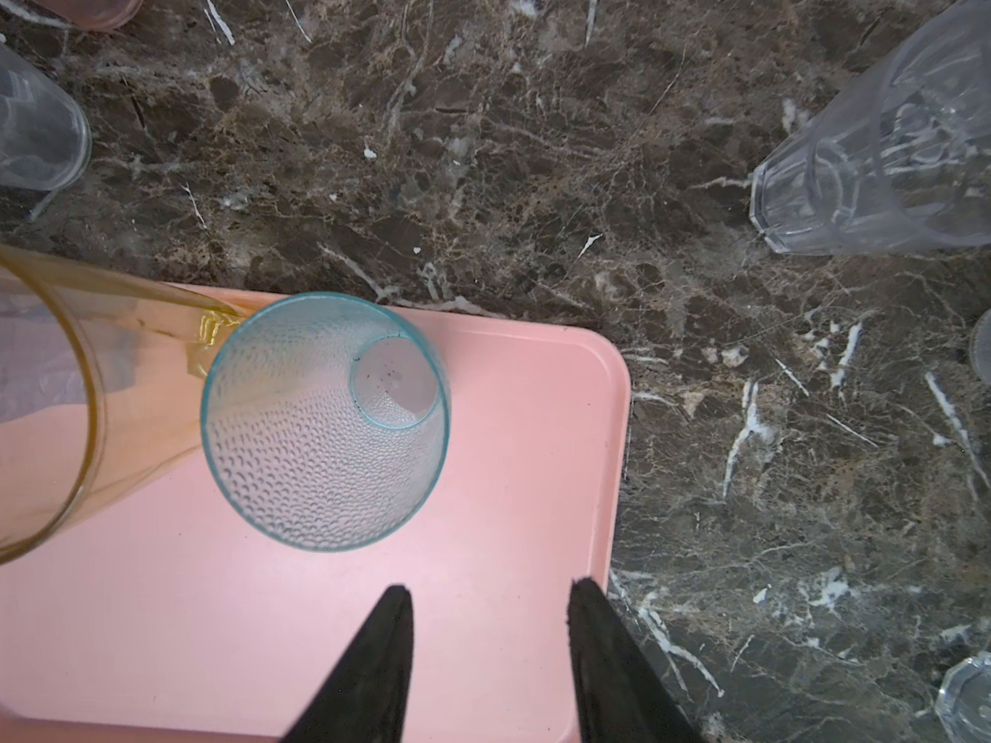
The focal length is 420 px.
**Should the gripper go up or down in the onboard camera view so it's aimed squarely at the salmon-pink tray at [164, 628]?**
down

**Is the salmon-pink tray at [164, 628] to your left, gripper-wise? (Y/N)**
Y

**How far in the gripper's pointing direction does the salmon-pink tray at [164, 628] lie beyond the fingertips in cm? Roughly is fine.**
about 10 centimetres

